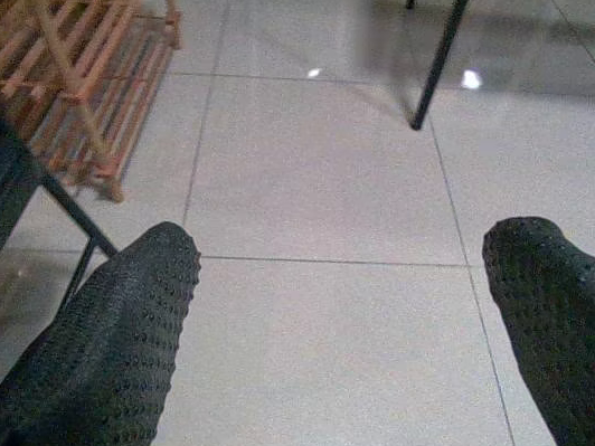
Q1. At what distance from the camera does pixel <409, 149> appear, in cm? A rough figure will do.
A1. approx. 99 centimeters

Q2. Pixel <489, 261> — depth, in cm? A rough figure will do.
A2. approx. 10 centimeters

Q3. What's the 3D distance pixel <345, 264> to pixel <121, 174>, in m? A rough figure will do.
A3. approx. 0.48 meters

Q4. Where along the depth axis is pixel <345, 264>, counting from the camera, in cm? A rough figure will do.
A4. approx. 84 centimeters

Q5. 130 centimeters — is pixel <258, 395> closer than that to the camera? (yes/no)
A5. yes

